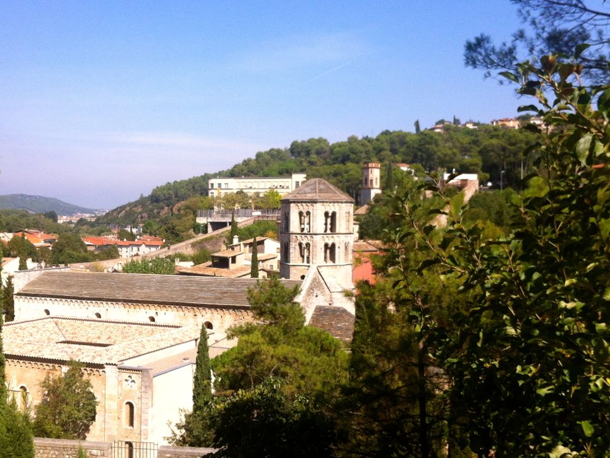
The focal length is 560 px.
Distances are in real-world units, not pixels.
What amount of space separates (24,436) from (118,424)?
164 inches

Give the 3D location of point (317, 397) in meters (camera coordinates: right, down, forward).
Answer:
(0.21, 2.88, 9.64)

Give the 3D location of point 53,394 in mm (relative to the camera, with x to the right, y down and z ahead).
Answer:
(-7227, 4773, 15684)

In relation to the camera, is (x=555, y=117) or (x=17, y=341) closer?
(x=555, y=117)

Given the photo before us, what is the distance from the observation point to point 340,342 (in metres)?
18.2

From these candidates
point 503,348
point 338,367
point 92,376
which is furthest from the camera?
point 92,376

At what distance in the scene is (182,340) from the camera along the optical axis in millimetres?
19378

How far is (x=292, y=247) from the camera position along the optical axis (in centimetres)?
2843

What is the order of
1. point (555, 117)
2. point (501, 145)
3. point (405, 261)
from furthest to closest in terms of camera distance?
point (501, 145), point (405, 261), point (555, 117)

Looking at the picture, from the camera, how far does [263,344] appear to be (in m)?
15.3

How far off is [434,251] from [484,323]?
681 millimetres

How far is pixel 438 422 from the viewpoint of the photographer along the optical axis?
686cm

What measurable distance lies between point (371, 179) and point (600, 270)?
7256 centimetres

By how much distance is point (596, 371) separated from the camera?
3.03 meters

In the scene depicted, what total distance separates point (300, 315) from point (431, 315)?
39.8 feet

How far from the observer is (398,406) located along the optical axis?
7.04 m

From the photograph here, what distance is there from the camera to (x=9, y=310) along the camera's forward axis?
2917cm

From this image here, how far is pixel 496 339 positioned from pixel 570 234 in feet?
2.59

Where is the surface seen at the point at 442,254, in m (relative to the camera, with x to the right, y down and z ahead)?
(1.03, 0.19, 4.27)

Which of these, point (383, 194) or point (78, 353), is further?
point (78, 353)

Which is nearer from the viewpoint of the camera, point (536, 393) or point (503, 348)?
point (536, 393)

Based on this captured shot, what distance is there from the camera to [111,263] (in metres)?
47.5

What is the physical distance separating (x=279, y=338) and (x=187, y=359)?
426 cm
